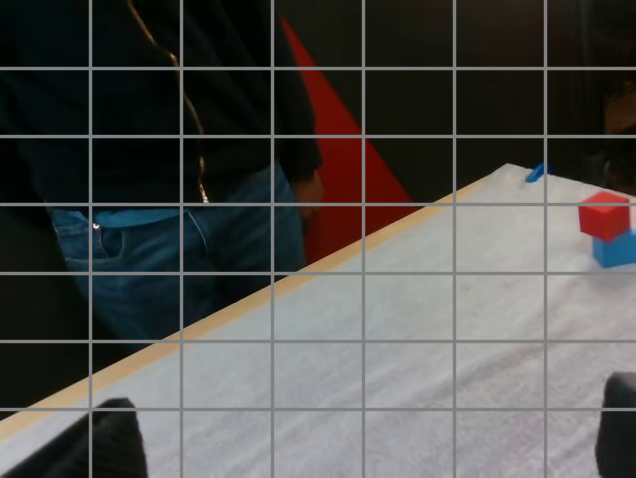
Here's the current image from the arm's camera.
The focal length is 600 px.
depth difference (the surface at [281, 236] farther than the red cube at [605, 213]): 32 centimetres.
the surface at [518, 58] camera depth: 125 centimetres.
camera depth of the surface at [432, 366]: 56 centimetres.
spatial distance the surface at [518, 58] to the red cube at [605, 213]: 76 centimetres.
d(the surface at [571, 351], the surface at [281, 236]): 48 centimetres.
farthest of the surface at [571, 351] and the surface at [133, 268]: The surface at [133, 268].
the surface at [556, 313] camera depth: 59 centimetres.
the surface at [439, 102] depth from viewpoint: 119 centimetres.
